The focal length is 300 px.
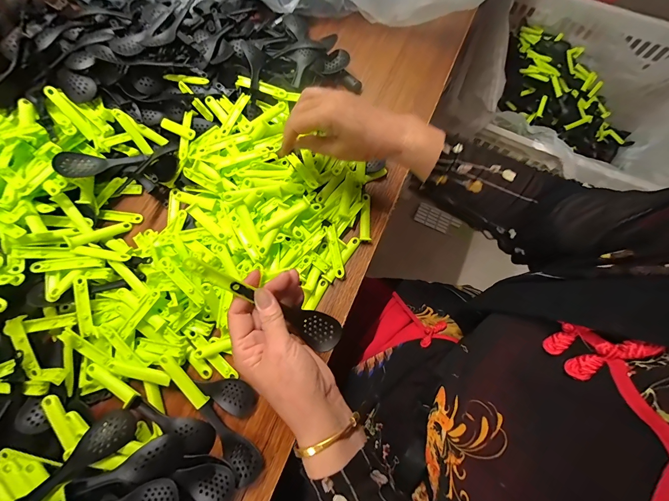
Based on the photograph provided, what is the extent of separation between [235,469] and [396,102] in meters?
0.565

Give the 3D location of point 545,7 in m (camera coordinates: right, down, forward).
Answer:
(0.695, -0.802, 0.980)

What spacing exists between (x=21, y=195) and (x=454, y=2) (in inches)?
26.85

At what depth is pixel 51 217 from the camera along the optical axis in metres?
0.400

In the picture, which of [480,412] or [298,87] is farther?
[298,87]

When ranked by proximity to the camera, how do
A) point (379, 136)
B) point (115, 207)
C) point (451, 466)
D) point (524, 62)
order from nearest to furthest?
point (451, 466), point (379, 136), point (115, 207), point (524, 62)

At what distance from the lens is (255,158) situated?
41.2cm

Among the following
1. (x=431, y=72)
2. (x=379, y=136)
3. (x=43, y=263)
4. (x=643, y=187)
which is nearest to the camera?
(x=379, y=136)

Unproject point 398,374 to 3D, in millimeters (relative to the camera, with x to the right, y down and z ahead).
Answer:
(86, 167, 400)

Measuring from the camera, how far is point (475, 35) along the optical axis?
2.679 feet

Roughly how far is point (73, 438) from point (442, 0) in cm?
76.9

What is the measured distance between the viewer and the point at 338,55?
492 millimetres

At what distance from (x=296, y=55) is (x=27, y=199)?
1.402 ft

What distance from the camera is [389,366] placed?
1.371 ft

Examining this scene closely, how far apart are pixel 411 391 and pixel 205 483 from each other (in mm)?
259

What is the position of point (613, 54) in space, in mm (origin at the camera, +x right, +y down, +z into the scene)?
(930, -654, 990)

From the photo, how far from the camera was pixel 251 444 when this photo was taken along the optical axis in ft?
1.163

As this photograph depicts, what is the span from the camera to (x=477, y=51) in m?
0.818

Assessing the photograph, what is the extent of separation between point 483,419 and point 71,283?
481 mm

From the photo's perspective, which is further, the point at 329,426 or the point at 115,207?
the point at 115,207

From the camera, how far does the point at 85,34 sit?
0.440m

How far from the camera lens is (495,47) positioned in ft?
2.747
